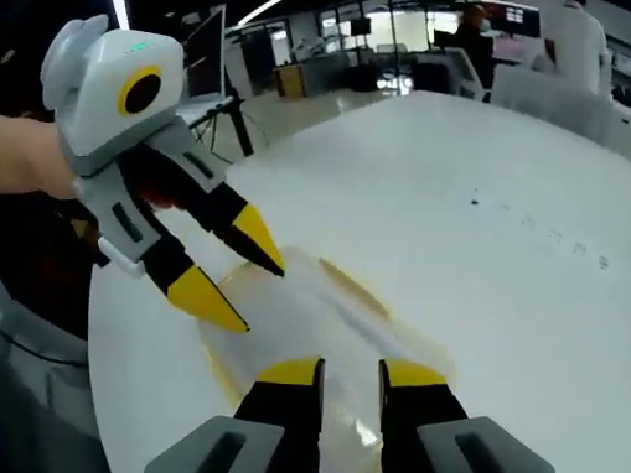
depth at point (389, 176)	40.0 cm
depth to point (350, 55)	424.7 cm
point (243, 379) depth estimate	20.9 cm
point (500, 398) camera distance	13.8 cm
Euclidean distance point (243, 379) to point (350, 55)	552.4 cm
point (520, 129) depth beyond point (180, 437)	31.1 cm
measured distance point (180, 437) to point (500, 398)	28.3 cm
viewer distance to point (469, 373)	16.4 cm
